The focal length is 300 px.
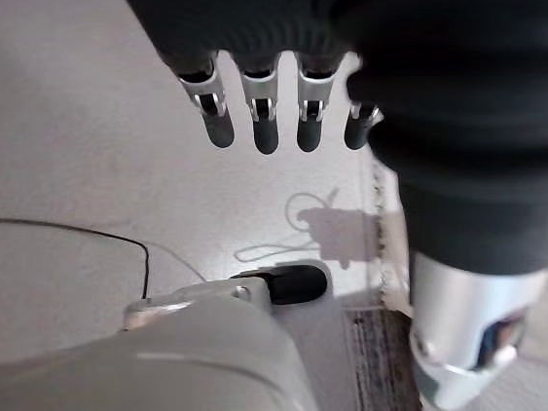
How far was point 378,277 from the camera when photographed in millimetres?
584

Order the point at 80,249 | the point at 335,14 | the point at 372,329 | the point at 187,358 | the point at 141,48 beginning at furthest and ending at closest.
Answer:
the point at 141,48, the point at 80,249, the point at 372,329, the point at 187,358, the point at 335,14

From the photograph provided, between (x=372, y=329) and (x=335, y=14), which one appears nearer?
(x=335, y=14)

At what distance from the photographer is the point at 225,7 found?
0.070 m

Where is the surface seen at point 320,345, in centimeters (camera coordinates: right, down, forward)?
(8.9, 26.5, 56.4)

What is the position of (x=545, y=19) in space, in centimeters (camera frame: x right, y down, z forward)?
(3.9, -2.7, 4.6)

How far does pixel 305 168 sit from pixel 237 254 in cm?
22.6

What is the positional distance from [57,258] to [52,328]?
141 millimetres

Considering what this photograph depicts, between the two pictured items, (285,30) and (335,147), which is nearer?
(285,30)

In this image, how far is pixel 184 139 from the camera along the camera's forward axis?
26.09 inches

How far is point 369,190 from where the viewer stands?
61.9cm

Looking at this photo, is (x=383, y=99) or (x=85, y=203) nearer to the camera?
(x=383, y=99)

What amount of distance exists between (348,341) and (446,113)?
0.581 m

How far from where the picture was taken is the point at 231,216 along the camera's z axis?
62.2cm

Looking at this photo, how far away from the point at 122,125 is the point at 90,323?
0.423 m

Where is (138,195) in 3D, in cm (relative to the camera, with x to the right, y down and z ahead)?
(-28.6, -2.1, 64.2)

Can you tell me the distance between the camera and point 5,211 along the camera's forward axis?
652 mm

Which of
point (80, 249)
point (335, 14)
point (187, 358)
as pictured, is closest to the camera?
point (335, 14)

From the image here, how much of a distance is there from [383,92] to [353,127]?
0.106m

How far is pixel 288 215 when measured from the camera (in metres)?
0.617

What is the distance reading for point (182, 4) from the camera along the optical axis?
0.237 ft

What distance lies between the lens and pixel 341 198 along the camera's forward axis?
61.9 cm

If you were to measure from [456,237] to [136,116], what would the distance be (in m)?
0.727
